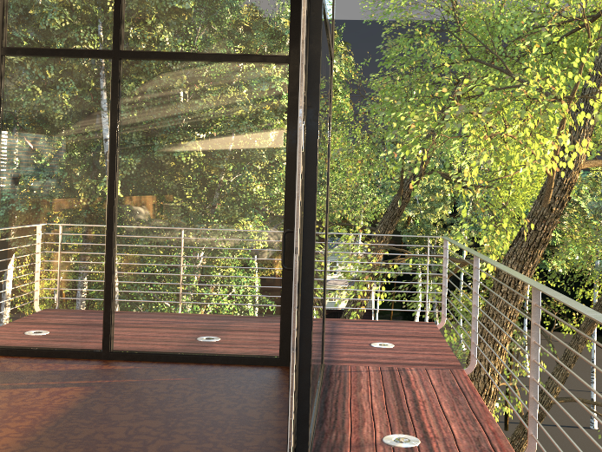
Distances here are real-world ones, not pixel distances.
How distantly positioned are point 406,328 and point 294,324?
138 inches

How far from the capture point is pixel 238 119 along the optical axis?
16.5 feet

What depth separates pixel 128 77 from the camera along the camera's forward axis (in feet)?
16.6

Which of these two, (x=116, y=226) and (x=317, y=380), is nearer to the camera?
(x=317, y=380)

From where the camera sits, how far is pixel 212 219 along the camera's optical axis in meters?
5.07

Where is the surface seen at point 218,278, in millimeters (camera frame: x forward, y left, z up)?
(5085, 541, -344)

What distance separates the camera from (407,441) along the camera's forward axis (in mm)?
24023

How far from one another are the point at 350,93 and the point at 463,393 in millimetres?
12899

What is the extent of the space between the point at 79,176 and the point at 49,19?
106 centimetres

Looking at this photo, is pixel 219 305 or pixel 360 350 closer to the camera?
pixel 219 305

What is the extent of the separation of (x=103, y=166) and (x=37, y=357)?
133 centimetres

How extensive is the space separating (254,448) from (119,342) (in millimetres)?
1929

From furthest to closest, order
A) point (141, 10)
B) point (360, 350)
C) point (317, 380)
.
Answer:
point (360, 350), point (141, 10), point (317, 380)

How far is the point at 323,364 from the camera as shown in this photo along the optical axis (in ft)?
16.7

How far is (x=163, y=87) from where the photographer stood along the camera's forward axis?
16.6ft

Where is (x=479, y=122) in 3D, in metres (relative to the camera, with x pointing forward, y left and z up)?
(6.35, -1.50, 0.87)

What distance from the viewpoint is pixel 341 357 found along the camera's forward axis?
5.36 meters

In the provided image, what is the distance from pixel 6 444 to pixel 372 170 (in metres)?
10.0

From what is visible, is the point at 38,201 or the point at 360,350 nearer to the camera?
the point at 38,201

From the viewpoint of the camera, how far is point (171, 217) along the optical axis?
509 centimetres

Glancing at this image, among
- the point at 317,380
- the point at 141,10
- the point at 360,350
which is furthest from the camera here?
the point at 360,350

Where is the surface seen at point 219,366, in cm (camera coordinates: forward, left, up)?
(504, 52, -90)

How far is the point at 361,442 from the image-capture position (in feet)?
11.8
